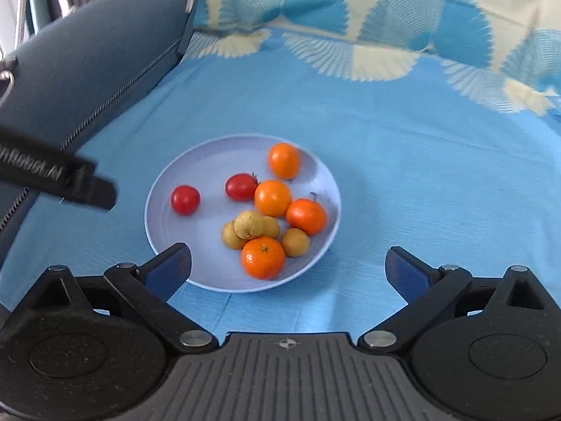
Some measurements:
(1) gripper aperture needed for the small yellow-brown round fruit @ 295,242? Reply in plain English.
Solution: Best guess: 24 mm.
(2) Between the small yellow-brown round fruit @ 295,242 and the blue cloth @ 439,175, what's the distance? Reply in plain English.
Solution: My estimate is 204 mm.
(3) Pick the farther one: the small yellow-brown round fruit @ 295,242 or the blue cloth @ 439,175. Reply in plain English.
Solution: The more distant is the blue cloth.
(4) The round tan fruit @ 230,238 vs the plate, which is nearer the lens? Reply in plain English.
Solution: Going with the round tan fruit.
